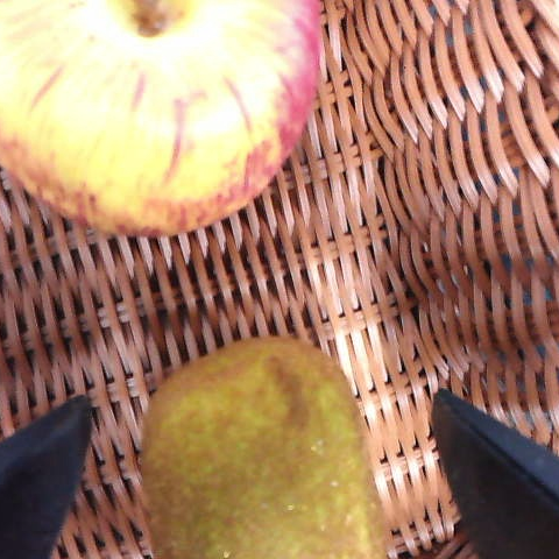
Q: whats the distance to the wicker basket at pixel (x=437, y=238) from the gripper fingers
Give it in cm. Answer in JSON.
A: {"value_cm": 6.5}
